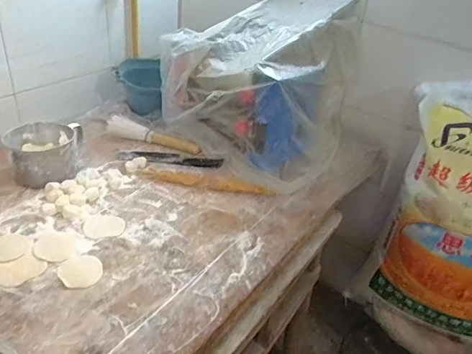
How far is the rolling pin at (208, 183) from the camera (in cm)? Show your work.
Edge pixels: (142, 173), (272, 192)
True span parallel to the image plane: about 29.2 cm
Span in pixels = sqrt((272 - 142)^2 + (192 - 173)^2) = 131 px
Focal length: about 420 px
Depth = focal length * true span / span in pixels = 420 * 29.2 / 131 = 93.6 cm
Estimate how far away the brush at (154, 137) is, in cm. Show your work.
Edge pixels: (106, 121), (200, 151)
True span parallel to the image plane: about 25.5 cm
Span in pixels = sqrt((200 - 106)^2 + (151 - 121)^2) = 99 px
Depth = focal length * true span / span in pixels = 420 * 25.5 / 99 = 108.2 cm
